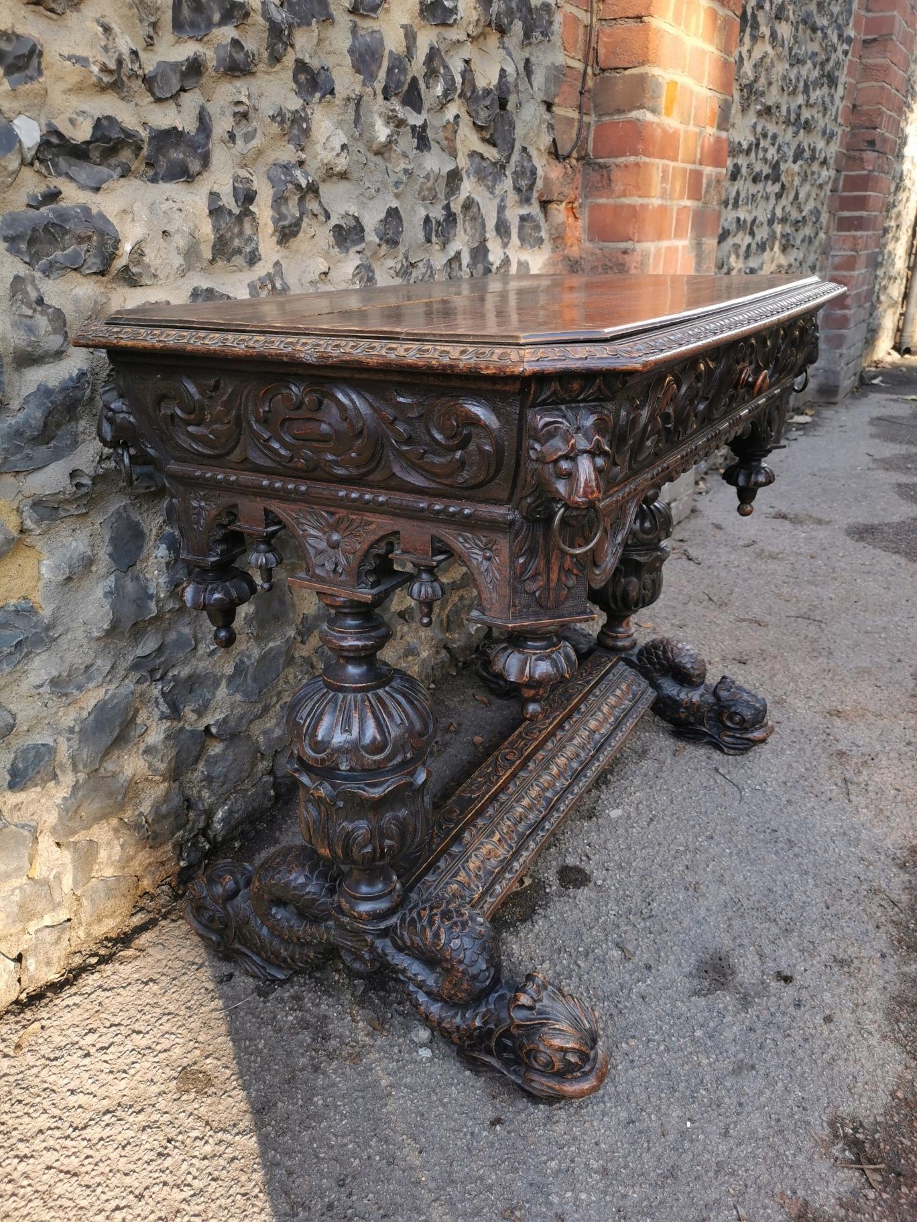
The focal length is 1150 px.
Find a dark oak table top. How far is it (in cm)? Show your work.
Position in the image: (473, 324)
Edge pixels: (82, 336), (834, 293)
Apparent size = √((834 - 82)² + (336 - 293)²) = 753 px
Actual size ≈ 83.3 cm
Depth = focal length · actual size / apparent size = 1150 · 83.3 / 753 = 127.2 cm
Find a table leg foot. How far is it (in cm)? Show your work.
Position in the image: (492, 1005)
Edge pixels: (396, 922), (597, 1088)
Apparent size = √((597 - 396)² + (1088 - 922)²) = 261 px
Actual size ≈ 33.2 cm
Depth = focal length · actual size / apparent size = 1150 · 33.2 / 261 = 146.3 cm
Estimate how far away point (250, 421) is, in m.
1.275
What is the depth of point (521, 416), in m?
1.109
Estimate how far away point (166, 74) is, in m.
1.481
